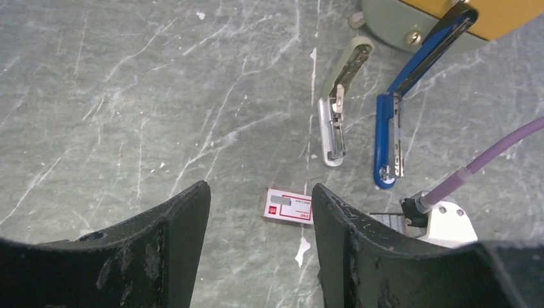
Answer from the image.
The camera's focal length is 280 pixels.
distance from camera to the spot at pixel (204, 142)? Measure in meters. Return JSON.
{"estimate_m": 0.363}
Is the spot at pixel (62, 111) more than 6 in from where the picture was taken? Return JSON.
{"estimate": true}
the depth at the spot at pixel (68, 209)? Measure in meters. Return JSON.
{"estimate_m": 0.307}
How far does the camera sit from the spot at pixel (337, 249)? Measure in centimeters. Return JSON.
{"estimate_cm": 9.5}
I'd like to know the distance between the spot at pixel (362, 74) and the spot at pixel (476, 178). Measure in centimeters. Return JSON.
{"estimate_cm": 27.5}
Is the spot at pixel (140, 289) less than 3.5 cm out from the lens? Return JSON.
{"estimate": false}
